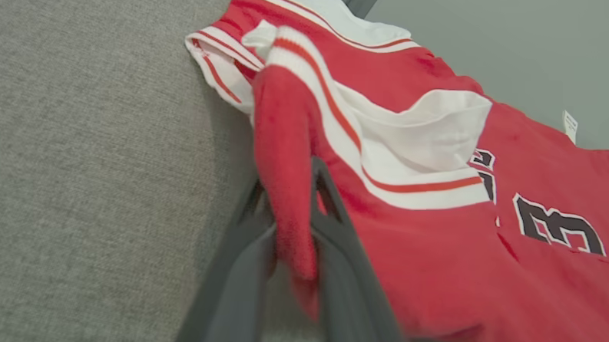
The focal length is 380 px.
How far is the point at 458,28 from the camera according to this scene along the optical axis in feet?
2.15

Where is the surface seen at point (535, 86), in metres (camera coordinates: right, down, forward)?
(0.456, -0.169, 0.754)

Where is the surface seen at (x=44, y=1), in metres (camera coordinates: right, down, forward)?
(-0.126, -0.082, 0.165)

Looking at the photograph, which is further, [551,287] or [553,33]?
[553,33]

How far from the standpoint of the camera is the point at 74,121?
139mm

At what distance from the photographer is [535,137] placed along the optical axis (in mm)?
326

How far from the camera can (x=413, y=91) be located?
267mm

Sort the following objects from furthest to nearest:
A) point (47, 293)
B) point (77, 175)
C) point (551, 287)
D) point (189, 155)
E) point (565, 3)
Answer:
1. point (565, 3)
2. point (551, 287)
3. point (189, 155)
4. point (77, 175)
5. point (47, 293)

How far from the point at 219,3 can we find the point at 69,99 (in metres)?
0.13

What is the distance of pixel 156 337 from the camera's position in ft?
0.38

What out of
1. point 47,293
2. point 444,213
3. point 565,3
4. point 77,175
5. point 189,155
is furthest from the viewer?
point 565,3

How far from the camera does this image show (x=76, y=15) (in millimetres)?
169

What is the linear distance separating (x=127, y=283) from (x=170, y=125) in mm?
69

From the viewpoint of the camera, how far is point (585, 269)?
23.2cm

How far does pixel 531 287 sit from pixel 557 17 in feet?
2.10

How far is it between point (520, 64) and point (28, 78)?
78.9 cm

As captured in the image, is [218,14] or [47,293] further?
[218,14]

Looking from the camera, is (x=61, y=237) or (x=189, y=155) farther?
(x=189, y=155)

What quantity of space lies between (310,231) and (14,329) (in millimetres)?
91

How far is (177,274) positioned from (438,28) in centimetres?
65.9

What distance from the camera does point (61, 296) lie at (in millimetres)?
109

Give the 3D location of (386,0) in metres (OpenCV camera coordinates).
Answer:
(0.136, -0.283, 0.612)

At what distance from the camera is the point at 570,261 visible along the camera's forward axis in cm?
23.0
